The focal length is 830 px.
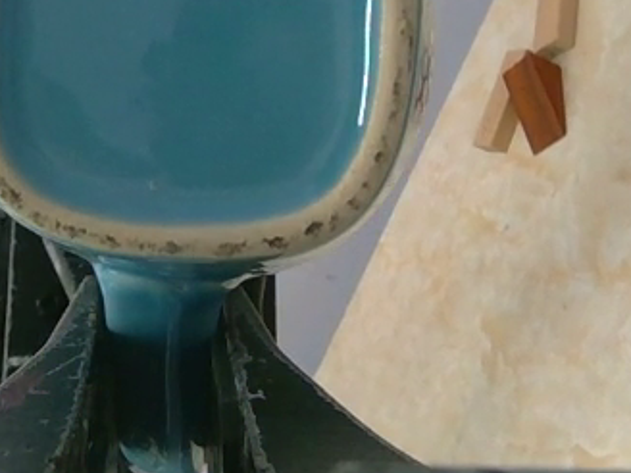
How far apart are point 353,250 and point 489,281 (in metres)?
0.227

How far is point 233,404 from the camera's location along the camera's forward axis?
0.090 meters

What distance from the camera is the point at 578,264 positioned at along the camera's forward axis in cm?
51.7

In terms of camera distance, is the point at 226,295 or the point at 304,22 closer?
the point at 304,22

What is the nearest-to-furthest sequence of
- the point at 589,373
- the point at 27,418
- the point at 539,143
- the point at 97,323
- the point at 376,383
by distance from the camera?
the point at 27,418, the point at 97,323, the point at 589,373, the point at 539,143, the point at 376,383

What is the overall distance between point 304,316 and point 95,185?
0.725m

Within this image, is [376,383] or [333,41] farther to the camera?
[376,383]

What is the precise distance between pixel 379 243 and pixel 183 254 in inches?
25.89

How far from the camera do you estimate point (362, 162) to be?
92mm

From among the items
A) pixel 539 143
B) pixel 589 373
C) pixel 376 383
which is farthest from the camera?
pixel 376 383

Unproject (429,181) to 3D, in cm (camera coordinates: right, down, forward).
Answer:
(9.1, -4.6, 70.4)

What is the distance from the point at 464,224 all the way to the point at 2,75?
56.9 cm

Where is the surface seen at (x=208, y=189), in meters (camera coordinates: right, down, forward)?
(-0.012, -0.005, 0.092)

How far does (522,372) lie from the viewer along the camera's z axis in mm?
529

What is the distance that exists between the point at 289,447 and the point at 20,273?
21.6 cm

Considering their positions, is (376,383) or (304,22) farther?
(376,383)

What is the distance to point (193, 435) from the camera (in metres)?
0.108

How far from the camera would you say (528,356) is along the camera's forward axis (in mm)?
530

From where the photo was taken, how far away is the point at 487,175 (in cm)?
63.1

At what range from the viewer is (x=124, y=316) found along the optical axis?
0.107m

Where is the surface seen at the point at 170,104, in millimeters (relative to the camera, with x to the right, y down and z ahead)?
(-16, -15, 90)

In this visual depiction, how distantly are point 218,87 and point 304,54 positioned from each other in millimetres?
10

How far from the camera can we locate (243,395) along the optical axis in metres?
0.093
